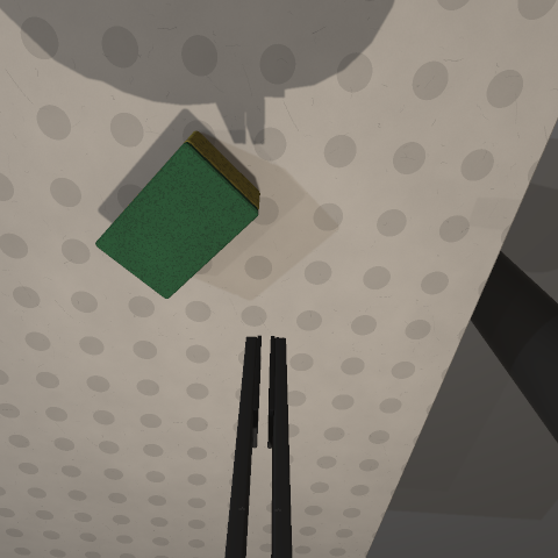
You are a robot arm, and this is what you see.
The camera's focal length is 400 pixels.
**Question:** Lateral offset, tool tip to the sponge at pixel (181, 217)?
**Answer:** Approximately 50 mm to the left.

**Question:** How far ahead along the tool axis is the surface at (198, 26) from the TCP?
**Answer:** It's 154 mm.

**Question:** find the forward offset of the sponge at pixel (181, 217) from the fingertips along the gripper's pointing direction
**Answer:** It's 113 mm.

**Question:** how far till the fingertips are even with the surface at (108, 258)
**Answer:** 148 mm.

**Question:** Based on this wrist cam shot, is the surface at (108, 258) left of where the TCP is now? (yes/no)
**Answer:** yes

